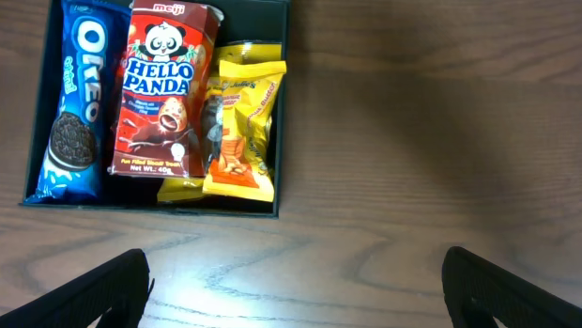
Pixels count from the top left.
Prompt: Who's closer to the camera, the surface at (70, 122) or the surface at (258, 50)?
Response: The surface at (70, 122).

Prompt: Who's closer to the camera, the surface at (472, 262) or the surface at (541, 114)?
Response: The surface at (472, 262).

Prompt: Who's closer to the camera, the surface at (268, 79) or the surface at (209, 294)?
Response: The surface at (268, 79).

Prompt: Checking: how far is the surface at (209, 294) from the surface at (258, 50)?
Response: 0.250 m.

